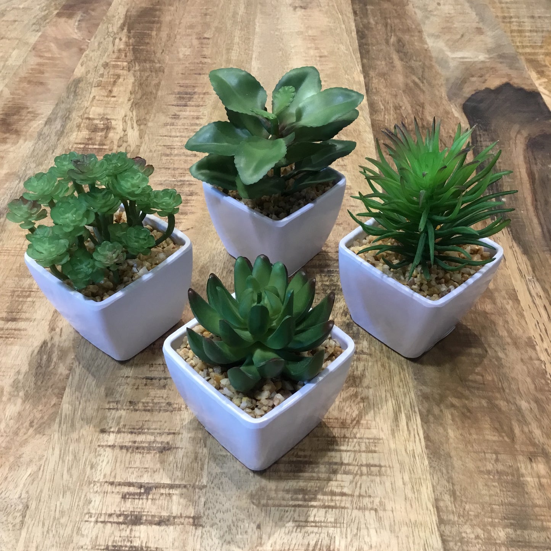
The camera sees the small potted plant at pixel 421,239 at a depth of 41.4 cm.
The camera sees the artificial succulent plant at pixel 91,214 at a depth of 39.7 cm.
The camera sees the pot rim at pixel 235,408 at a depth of 36.8 cm.
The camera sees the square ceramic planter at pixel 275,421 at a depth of 37.2 cm.
